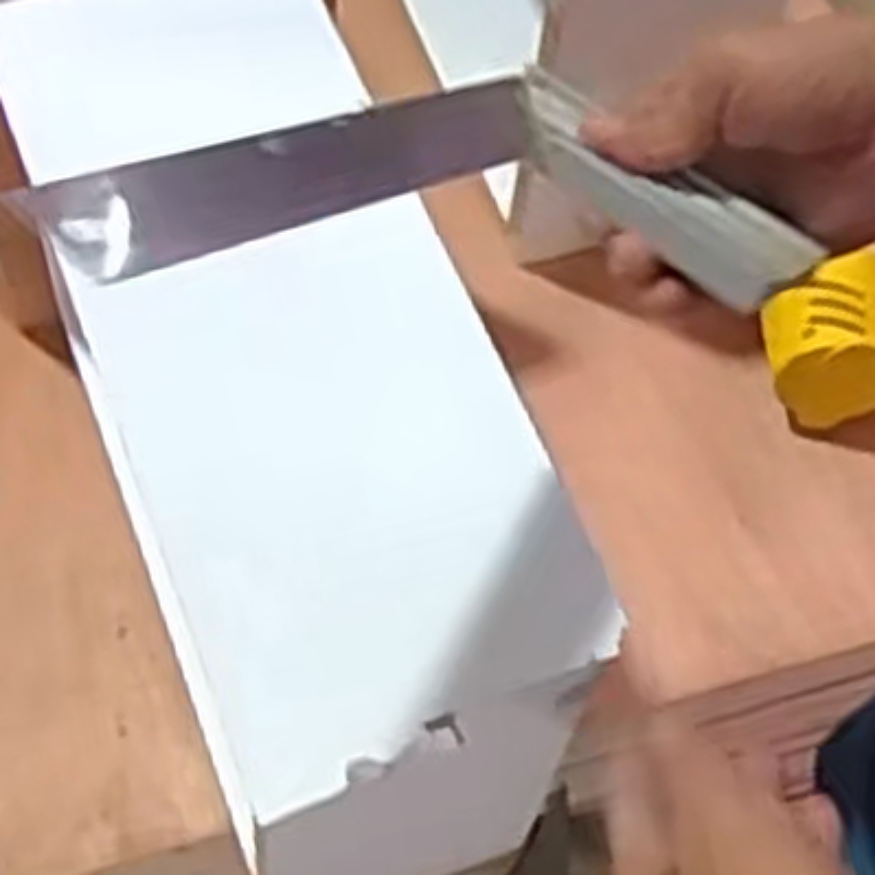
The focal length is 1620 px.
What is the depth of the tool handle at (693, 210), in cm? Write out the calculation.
Edges: (526, 80), (825, 263)
Real span ≈ 12.3 cm
Apparent span = sqrt((825 - 526)^2 + (263 - 80)^2) = 351 px
Depth = focal length * real span / apparent span = 1620 * 12.3 / 351 = 56.8 cm
